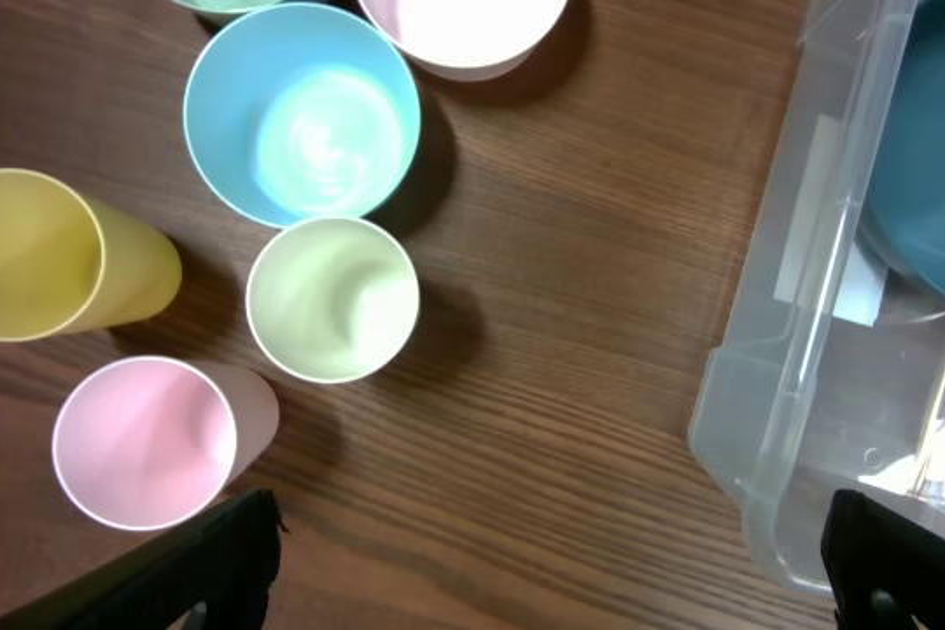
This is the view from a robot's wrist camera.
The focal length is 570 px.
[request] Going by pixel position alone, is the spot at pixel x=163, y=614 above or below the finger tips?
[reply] Below
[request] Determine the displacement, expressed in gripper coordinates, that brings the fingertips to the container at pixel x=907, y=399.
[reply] Right by 22.9 centimetres, down by 13.8 centimetres, forward by 23.6 centimetres
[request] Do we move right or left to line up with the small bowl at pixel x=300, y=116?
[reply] Left
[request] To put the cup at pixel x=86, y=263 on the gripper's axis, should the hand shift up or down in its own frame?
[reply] Down
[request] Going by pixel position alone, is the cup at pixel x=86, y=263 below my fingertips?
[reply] No
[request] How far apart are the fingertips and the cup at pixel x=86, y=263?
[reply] Roughly 36.0 centimetres
